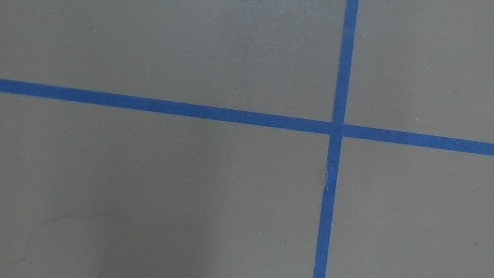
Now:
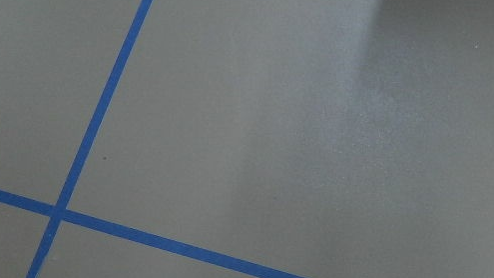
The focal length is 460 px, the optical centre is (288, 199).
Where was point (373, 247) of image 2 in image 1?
[175, 51]
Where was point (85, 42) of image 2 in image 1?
out of view
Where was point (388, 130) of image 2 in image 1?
out of view
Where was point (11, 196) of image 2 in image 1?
out of view
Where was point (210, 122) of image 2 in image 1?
out of view
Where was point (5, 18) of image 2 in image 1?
out of view
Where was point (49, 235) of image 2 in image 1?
out of view
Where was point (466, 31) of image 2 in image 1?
out of view
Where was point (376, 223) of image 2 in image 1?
[175, 25]
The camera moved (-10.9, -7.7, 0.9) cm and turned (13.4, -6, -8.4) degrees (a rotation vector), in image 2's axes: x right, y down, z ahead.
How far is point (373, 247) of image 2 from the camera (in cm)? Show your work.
Match in image 1: (175, 51)
Lens distortion: small
With the camera's turn undone = (175, 51) rotated by (-13.4, 6, 8.4) degrees = (243, 154)
Disparity in x = 243 - 373 = -130 px
Pixels from centre = 243 - 288 = -45 px
Depth = (focal length × move right - pixels from centre × move ahead) / disparity = (460 × (-10.9) - (-45) × 0.9) / (-130) = (-5014 - (-40.5)) / (-130) = -4973.5 / (-130) = 38.3 cm
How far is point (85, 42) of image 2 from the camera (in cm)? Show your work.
Match in image 1: out of view, so can't triangulate
Depth by eye ≈ 42.8 cm
